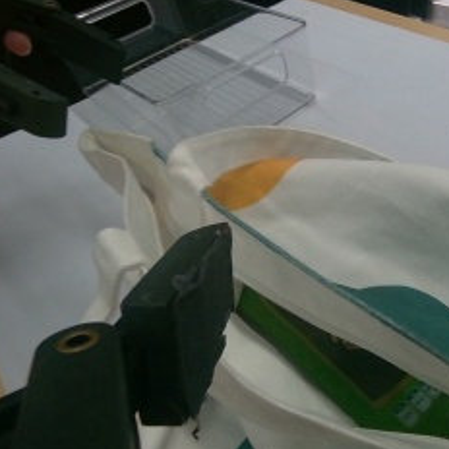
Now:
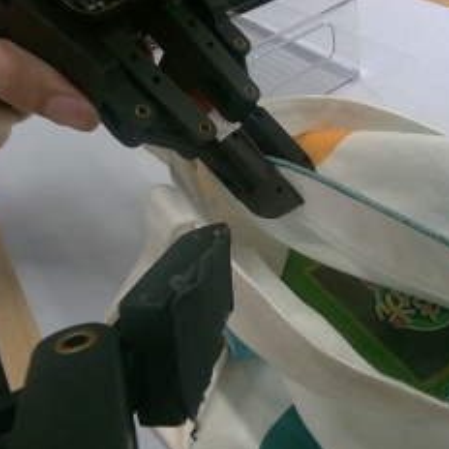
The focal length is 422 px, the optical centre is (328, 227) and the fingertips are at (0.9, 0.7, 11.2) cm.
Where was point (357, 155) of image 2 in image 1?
[304, 183]
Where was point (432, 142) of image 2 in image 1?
[374, 168]
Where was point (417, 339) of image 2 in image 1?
[369, 359]
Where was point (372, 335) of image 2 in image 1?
[325, 358]
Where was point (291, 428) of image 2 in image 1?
out of view
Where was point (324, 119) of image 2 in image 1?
[279, 147]
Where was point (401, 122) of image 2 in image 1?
[351, 150]
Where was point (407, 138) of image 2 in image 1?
[352, 165]
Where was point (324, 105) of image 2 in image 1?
[278, 135]
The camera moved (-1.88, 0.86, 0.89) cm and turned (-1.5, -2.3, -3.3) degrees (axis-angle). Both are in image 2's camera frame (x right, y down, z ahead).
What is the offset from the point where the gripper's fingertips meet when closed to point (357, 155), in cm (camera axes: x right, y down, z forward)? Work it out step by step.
In image 1: (304, 183)
Lens distortion: small
Corrected for the turn = (304, 183) rotated by (1.5, 2.3, 3.3) degrees = (324, 171)
Shift in x = 324 - 357 = -33 px
Pixels from centre = 324 - 328 = -4 px
Depth = (focal length × move right - pixels from centre × move ahead) / shift = (422 × (-1.88) - (-4) × 0.89) / (-33) = (-793.36 - (-3.56)) / (-33) = -789.8 / (-33) = 23.9 cm
Right of the camera = (x - centre x) × depth / focal length = (357 - 328) × 23.9 / 422 = 1.6 cm
Down from the camera = (y - centre y) × depth / focal length = (155 - 227) × 23.9 / 422 = -4.1 cm
Offset = (right, down, depth) - fingertips = (1.6, -4.1, 23.9) - (0.9, 0.7, 11.2) = (0.7, -4.8, 12.7) cm
Between the fingers? no
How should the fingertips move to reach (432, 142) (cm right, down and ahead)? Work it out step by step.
In image 1: (374, 168)
Lens distortion: small
Corrected for the turn = (374, 168) rotated by (1.5, 2.3, 3.3) degrees = (395, 160)
Shift in x = 395 - 432 = -37 px
Pixels from centre = 395 - 328 = 67 px
Depth = (focal length × move right - pixels from centre × move ahead) / shift = (422 × (-1.88) - 67 × 0.89) / (-37) = (-793.36 - 59.63) / (-37) = -852.99 / (-37) = 23.1 cm
Right of the camera = (x - centre x) × depth / focal length = (432 - 328) × 23.1 / 422 = 5.7 cm
Down from the camera = (y - centre y) × depth / focal length = (142 - 227) × 23.1 / 422 = -4.7 cm
Offset = (right, down, depth) - fingertips = (5.7, -4.7, 23.1) - (0.9, 0.7, 11.2) = (4.8, -5.4, 11.9) cm
Between the fingers? no
